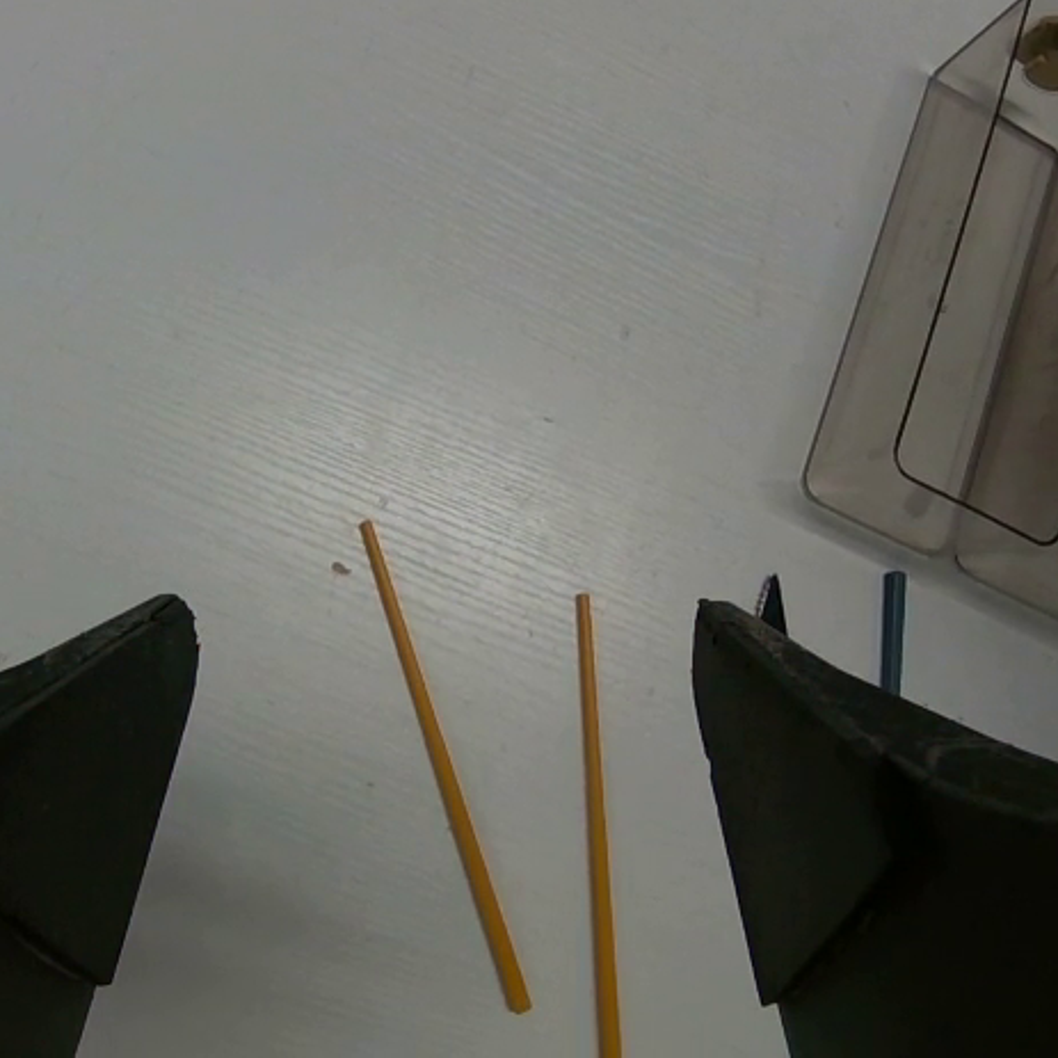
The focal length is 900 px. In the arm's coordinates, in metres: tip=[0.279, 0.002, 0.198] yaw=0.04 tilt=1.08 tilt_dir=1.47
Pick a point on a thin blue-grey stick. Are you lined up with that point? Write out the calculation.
Thin blue-grey stick: at (892, 590)
Spot straight below the gripper: (328, 652)
Error right in the picture ≈ 0.236 m
Error up in the picture ≈ 0.029 m
Picture right, in the arm's axes = (cos(yaw), sin(yaw)) = (cos(0.04), sin(0.04)) = (0.999, 0.040)
Picture up, in the arm's axes = (-sin(yaw), cos(yaw)) = (-0.040, 0.999)
Move = error right · picture right + error up · picture up = 0.236 · (0.999, 0.040) + 0.029 · (-0.040, 0.999) = (0.235, 0.038) m
New position = tip + move = (0.279, 0.002) + (0.235, 0.038) = (0.514, 0.040) m
Distance to move = √(0.235² + 0.038²) = 0.238 m
Lined up (within 0.02 m)? 0.238 ≥ 0.02, so no
